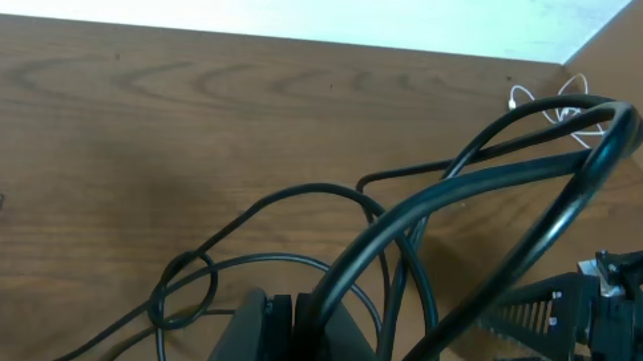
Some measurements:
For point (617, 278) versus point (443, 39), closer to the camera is point (617, 278).
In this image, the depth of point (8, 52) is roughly 18.2 inches.
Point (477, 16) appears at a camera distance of 29.4 inches.
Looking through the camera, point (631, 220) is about 29.2 inches away.
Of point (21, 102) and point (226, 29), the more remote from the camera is point (226, 29).
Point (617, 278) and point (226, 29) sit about 21.3 inches from each other.
